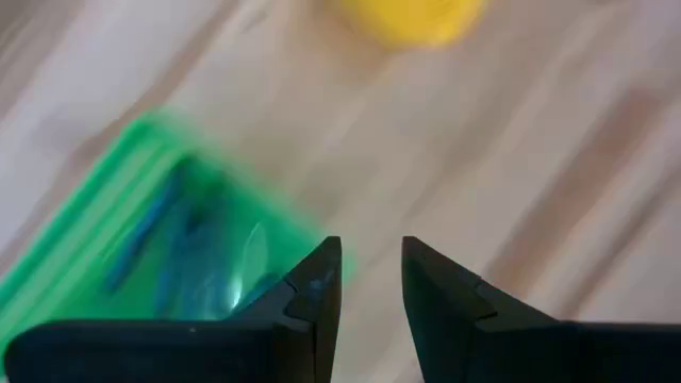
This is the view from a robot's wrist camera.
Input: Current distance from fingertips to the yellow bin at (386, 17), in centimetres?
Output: 14.1 centimetres
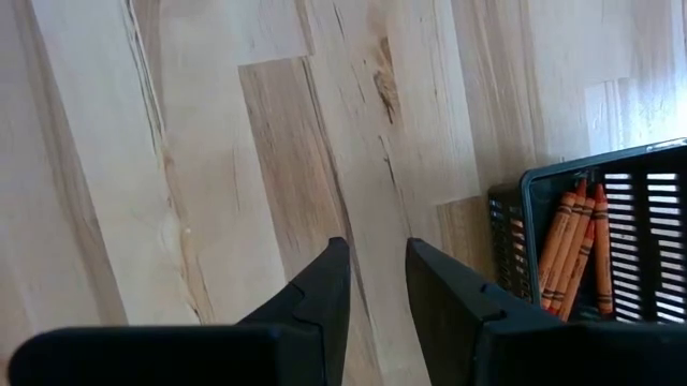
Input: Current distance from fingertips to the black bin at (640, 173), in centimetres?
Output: 20.2 centimetres
